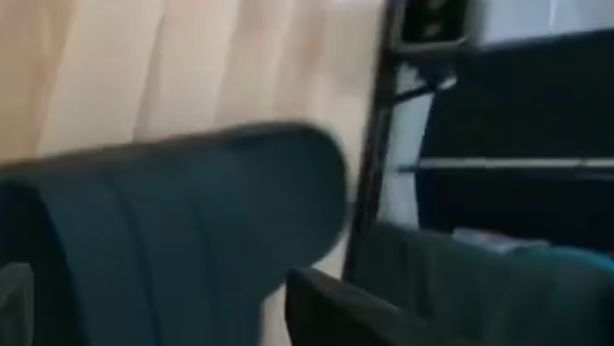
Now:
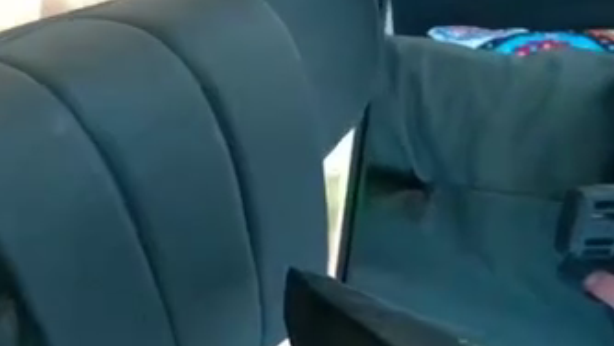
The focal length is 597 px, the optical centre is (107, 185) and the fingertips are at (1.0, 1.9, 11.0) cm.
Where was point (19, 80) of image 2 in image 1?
[91, 172]
